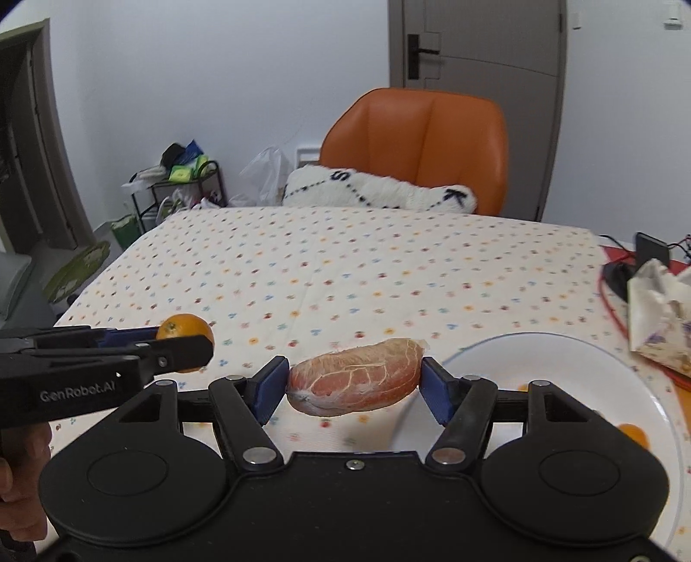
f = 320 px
- Which is closer to where the photo was taken from, the spot at pixel [94, 266] or the spot at pixel [240, 46]? Answer in a sentence.
- For the spot at pixel [94, 266] versus the spot at pixel [240, 46], closer to the camera is the spot at pixel [240, 46].
- Is the spot at pixel [162, 148] more distant from the camera than 1.1 metres? Yes or no?
- yes
- The spot at pixel [300, 140] — depth? Roughly is fine. Answer in a sentence.
- The estimated depth of the spot at pixel [300, 140] from the camera is 1.6 metres.
- how far away is the spot at pixel [616, 285] from the camera in this shot
Roughly is fine. Answer in a sentence.
- In camera coordinates, the spot at pixel [616, 285] has a depth of 0.3 metres.
